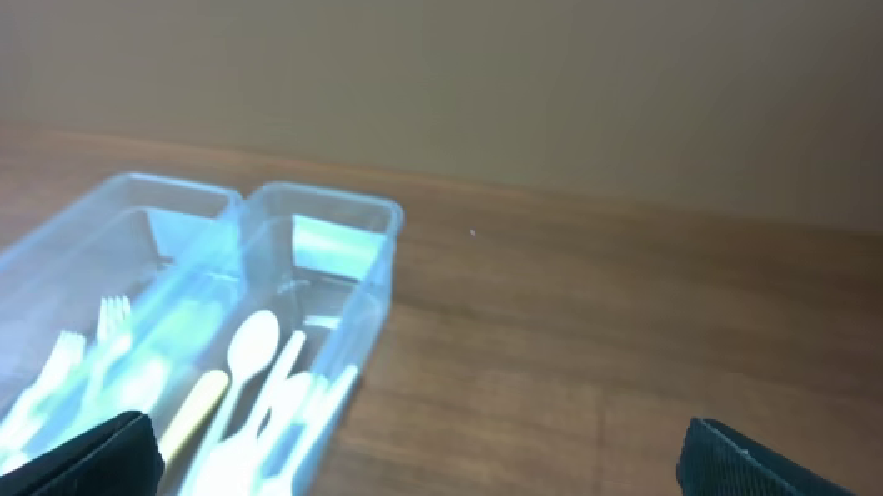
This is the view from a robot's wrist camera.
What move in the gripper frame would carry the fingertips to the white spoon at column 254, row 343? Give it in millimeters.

left 137, down 188, forward 297

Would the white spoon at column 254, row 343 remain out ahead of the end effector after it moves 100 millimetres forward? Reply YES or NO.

YES.

